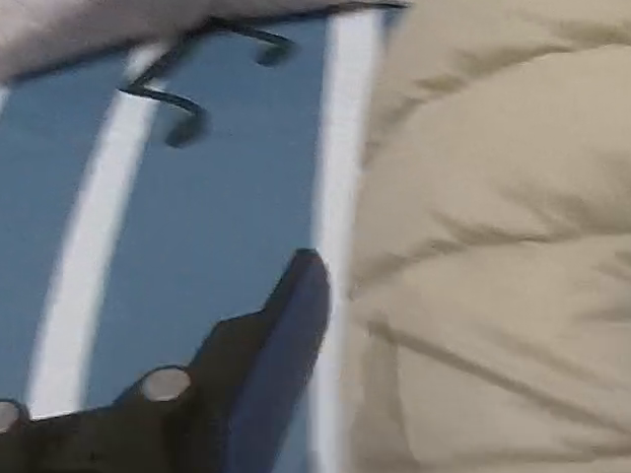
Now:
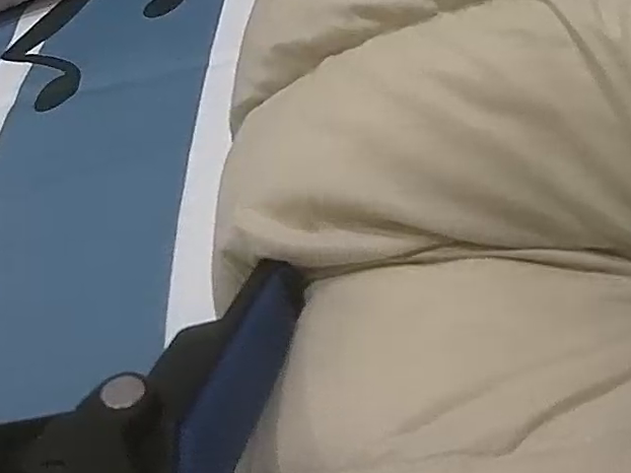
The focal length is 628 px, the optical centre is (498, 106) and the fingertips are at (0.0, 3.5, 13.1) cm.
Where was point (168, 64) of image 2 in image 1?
[291, 114]
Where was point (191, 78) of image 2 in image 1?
[315, 130]
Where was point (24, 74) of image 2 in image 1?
[151, 110]
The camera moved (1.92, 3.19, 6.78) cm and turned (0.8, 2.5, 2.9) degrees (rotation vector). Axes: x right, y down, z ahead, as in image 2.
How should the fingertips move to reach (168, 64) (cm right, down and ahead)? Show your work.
Same point in image 1: (291, 114)
Lens distortion: too large to triangulate
Depth ≈ 24.1 cm
Right of the camera ≈ -14.0 cm
Down from the camera ≈ -1.8 cm
Offset = (right, down, depth) − fingertips = (-14.0, -1.8, 24.1) − (0.0, 3.5, 13.1) = (-14.0, -5.3, 11.0) cm
Is that point where the fingertips would close? no
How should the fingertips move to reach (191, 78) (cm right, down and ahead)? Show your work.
Same point in image 1: (315, 130)
Lens distortion: too large to triangulate
Depth ≈ 23.4 cm
Right of the camera ≈ -12.5 cm
Down from the camera ≈ -1.1 cm
Offset = (right, down, depth) − fingertips = (-12.5, -1.1, 23.4) − (0.0, 3.5, 13.1) = (-12.5, -4.6, 10.3) cm
Is that point where the fingertips would close? no
